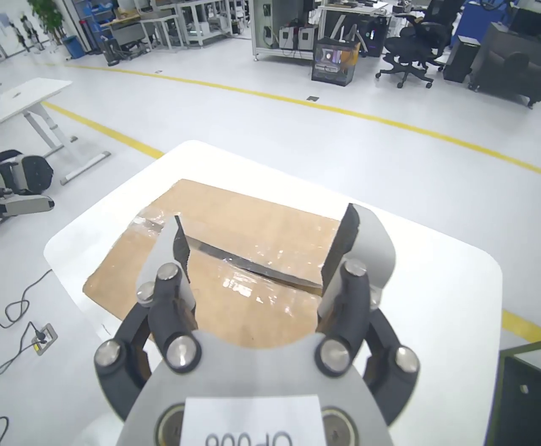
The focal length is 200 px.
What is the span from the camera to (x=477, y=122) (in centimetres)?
190.8

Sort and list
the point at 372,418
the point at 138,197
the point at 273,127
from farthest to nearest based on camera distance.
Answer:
the point at 273,127 > the point at 138,197 > the point at 372,418

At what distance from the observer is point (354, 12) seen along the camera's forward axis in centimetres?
218.7

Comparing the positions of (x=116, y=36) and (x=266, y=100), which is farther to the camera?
(x=116, y=36)

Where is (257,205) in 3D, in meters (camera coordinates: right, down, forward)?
(-0.013, -0.015, 0.340)

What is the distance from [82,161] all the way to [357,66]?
376.2 centimetres

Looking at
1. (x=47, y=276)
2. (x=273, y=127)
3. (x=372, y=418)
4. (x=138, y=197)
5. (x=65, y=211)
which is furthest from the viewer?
(x=273, y=127)

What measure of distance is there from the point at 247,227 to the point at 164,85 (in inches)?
135.08

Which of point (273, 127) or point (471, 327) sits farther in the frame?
point (273, 127)

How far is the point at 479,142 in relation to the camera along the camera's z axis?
1699 mm

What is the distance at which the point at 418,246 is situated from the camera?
0.440 m

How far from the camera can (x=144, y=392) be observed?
0.048m

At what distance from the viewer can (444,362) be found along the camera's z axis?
30.8 centimetres

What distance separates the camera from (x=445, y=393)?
0.920 ft

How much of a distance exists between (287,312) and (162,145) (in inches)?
80.74

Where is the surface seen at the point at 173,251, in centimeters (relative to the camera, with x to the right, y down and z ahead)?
(-4.4, 1.8, 9.5)

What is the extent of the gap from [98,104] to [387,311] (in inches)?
145.07

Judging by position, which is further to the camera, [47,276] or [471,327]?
[47,276]

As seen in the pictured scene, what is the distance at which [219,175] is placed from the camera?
645 millimetres

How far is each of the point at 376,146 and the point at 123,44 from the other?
16.220ft

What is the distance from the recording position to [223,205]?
34.2 cm

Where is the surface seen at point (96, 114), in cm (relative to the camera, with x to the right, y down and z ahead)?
(-206.2, -122.8, 235.0)

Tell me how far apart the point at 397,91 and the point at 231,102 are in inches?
80.76
